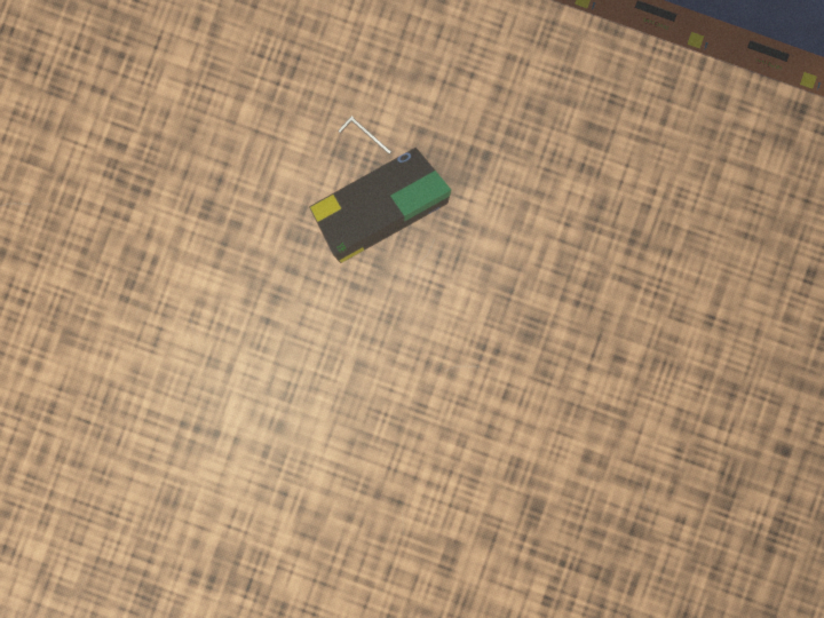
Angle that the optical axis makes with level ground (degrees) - 88°
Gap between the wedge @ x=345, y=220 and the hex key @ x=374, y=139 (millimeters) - 5 mm
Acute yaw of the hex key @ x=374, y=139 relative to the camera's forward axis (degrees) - 48°
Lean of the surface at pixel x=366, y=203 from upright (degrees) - 39°
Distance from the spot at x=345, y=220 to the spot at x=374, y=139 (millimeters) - 84 mm
